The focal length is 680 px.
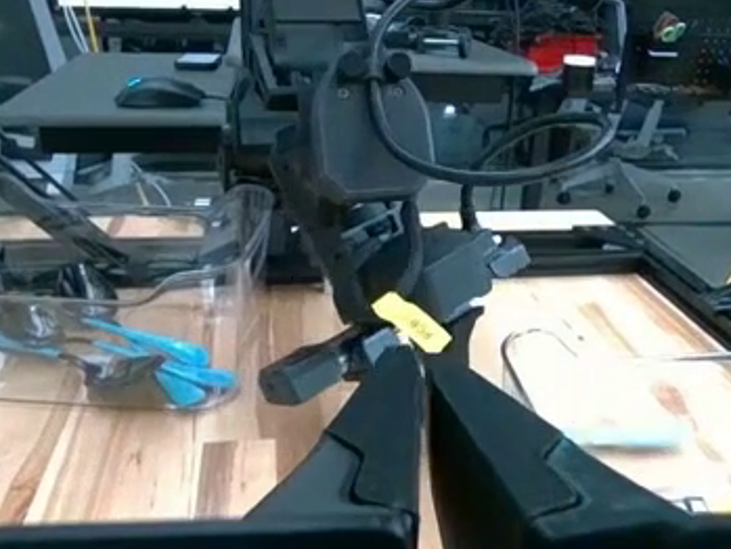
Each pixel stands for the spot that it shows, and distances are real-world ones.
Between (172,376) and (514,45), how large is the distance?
2.422 m

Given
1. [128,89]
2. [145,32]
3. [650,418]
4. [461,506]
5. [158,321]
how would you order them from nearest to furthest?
[461,506], [158,321], [650,418], [128,89], [145,32]

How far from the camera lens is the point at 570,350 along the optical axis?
1.743 feet

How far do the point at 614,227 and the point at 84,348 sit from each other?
0.548 metres

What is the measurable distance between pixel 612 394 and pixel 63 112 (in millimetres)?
824

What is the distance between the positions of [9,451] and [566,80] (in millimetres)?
2173

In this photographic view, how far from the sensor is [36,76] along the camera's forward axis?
77.59 inches

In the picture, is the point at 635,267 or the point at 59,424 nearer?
the point at 59,424

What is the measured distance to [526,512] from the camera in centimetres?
6.1

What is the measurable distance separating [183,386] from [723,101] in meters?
2.338

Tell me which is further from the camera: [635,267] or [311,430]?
[635,267]

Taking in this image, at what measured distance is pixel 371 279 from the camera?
14.90 inches

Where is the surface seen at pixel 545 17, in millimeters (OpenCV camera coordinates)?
(681, -969, 2514)

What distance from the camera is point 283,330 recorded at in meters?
0.546

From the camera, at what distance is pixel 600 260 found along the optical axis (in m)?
0.665

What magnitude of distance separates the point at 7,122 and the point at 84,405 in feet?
2.074

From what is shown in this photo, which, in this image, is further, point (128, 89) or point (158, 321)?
point (128, 89)

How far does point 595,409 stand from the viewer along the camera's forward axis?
1.514 ft

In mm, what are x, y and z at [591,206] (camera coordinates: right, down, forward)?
(1126, -339, 3337)

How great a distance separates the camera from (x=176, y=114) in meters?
0.949

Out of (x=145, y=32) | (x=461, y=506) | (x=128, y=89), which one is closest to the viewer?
(x=461, y=506)

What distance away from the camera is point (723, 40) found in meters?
2.105

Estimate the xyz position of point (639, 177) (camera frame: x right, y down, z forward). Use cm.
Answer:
(144.7, -51.4, 352.5)
